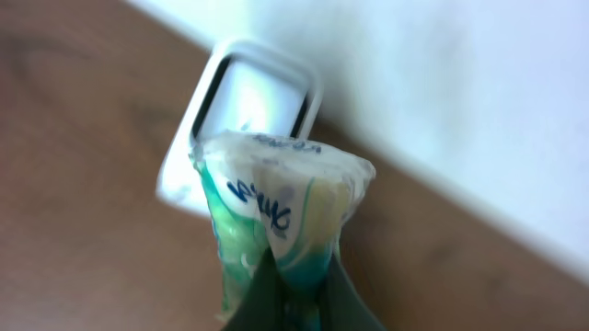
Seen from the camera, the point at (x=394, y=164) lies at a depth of 357 mm.
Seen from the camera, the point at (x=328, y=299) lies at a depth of 64 mm.
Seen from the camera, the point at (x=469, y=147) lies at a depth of 285 mm.
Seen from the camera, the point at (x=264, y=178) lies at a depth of 80 mm.
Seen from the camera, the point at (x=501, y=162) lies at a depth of 287 mm.
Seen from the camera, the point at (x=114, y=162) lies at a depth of 252 mm.
